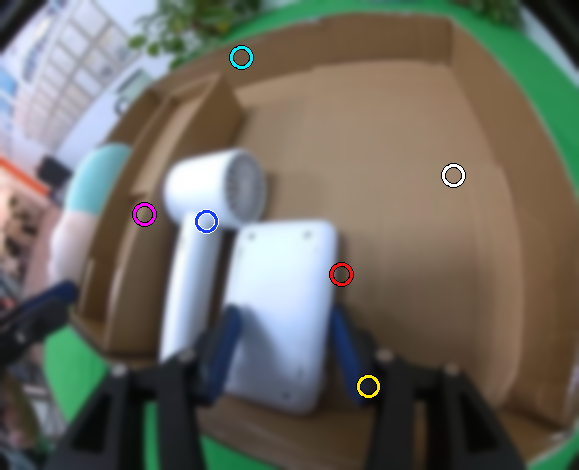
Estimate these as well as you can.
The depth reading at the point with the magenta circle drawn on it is 15 cm.
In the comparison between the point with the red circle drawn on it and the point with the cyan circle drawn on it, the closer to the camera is the point with the red circle drawn on it.
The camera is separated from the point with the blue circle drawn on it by 16 cm.
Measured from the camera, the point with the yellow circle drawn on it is 6 cm away.
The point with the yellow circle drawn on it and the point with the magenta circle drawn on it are 17 cm apart.
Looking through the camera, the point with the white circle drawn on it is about 15 cm away.
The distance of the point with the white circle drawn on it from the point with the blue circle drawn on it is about 19 cm.
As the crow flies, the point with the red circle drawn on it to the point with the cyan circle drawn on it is 31 cm.
